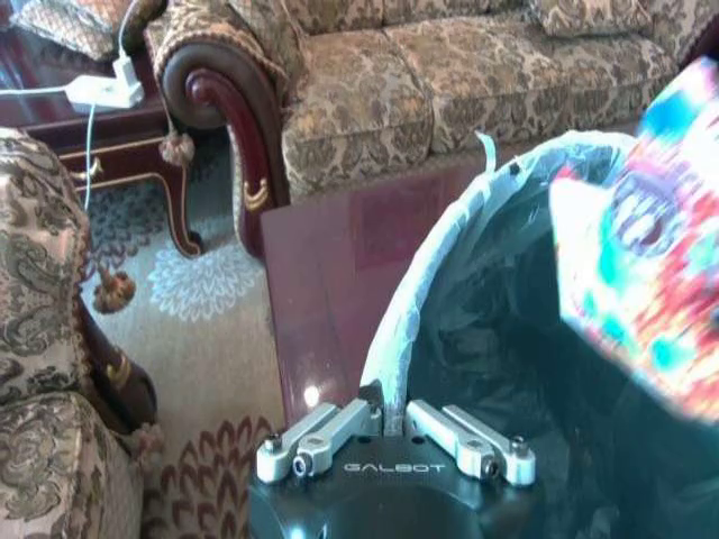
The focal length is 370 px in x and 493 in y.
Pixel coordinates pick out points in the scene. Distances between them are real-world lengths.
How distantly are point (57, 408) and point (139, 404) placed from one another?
0.300 m

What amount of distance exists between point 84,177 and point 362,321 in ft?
3.413

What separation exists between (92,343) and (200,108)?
58.0 cm

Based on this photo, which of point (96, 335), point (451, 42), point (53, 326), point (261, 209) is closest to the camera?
point (53, 326)

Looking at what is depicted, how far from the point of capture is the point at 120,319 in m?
1.265

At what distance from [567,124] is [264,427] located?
138.7 centimetres

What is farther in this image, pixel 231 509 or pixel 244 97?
pixel 244 97

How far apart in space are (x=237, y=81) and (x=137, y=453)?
794 millimetres

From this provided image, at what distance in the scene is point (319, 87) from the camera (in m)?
1.255

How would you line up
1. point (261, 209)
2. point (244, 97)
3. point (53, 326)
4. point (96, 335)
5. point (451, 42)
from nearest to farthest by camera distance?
1. point (53, 326)
2. point (96, 335)
3. point (244, 97)
4. point (261, 209)
5. point (451, 42)

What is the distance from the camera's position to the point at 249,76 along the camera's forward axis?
1070 mm

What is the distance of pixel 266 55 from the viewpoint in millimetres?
1140

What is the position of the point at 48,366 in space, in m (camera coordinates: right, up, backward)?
(-0.574, -0.129, -0.657)

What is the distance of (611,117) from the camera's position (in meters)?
1.440

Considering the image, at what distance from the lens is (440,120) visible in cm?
125.9

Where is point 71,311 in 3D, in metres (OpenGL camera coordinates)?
(-0.543, -0.054, -0.669)

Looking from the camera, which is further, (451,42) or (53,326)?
(451,42)

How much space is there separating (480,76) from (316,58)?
61.0 centimetres

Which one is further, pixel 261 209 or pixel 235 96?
pixel 261 209

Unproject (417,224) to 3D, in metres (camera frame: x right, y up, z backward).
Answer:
(0.118, 0.080, -0.799)

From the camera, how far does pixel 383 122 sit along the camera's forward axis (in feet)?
3.959

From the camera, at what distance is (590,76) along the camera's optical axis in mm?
1364

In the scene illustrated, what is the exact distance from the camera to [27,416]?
62.2cm
